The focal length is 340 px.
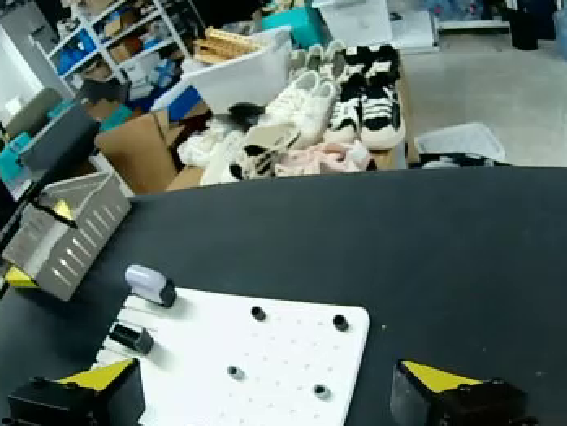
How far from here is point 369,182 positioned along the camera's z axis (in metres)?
0.40

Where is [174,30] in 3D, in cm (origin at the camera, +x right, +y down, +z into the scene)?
(-110.6, -193.8, 309.9)

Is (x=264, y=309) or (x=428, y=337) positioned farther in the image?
(x=264, y=309)

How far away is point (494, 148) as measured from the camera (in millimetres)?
1357

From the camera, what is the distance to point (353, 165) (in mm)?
694

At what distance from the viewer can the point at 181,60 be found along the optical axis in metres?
3.42

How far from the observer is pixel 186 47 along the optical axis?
3.28m

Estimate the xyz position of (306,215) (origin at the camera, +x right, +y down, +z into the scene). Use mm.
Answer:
(27, 3, 401)

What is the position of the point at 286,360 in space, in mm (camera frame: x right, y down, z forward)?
(4, 124, 271)

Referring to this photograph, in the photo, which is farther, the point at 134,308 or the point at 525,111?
the point at 525,111

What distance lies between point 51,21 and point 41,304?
5318mm

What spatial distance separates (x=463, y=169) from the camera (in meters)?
0.36

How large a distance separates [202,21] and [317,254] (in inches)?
147.33

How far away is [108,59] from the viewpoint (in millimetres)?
3526

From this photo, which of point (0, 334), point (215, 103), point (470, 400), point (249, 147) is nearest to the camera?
point (470, 400)

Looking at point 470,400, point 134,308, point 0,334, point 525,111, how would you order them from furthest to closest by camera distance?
1. point 525,111
2. point 0,334
3. point 134,308
4. point 470,400

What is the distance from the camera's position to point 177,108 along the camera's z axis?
7.030ft

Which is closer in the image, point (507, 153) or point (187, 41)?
point (507, 153)

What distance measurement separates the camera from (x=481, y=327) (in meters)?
0.23

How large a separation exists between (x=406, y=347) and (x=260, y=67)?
43.25 inches

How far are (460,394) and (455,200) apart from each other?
299mm

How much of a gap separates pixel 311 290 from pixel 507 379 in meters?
0.20

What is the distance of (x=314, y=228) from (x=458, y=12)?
2934mm
